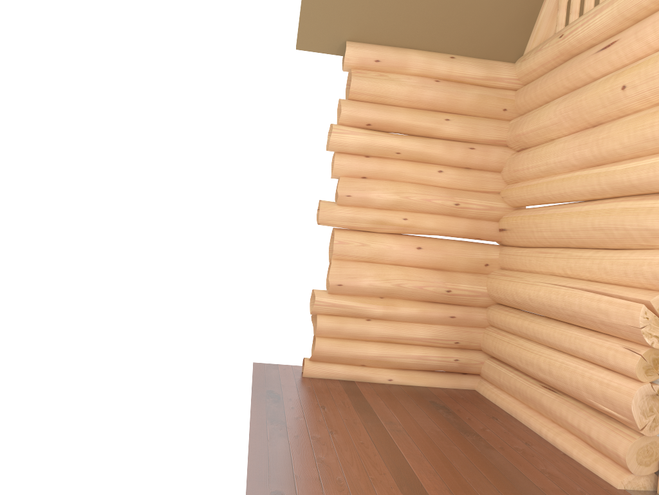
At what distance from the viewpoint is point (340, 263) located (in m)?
7.44

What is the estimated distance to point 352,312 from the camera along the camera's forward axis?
7.45m

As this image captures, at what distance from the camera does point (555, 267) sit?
620 cm

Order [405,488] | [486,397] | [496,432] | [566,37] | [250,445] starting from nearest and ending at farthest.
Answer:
[405,488], [250,445], [496,432], [566,37], [486,397]

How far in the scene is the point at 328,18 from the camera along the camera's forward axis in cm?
719

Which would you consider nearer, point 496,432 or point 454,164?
point 496,432

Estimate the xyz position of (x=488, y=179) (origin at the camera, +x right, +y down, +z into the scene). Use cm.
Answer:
(212, -91, 762)

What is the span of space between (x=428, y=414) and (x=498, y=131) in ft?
12.4

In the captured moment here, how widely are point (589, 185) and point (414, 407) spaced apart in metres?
3.03

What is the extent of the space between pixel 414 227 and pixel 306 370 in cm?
234

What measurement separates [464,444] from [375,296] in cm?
255

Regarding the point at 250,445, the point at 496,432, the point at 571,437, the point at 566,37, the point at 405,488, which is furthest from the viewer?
the point at 566,37

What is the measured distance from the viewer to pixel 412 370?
302 inches

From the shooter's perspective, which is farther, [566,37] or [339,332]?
[339,332]

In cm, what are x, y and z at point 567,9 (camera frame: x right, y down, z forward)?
(301, -300, 721)

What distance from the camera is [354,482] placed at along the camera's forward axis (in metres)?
4.25

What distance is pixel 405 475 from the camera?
14.7 ft

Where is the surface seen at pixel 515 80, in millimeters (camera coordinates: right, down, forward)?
(2461, -2214, 7565)

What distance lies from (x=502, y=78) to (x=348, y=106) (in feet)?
6.89

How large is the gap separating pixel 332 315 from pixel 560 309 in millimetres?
2899

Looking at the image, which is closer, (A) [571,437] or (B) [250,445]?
(B) [250,445]

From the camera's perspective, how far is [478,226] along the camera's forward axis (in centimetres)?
766

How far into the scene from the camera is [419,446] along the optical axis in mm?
5186
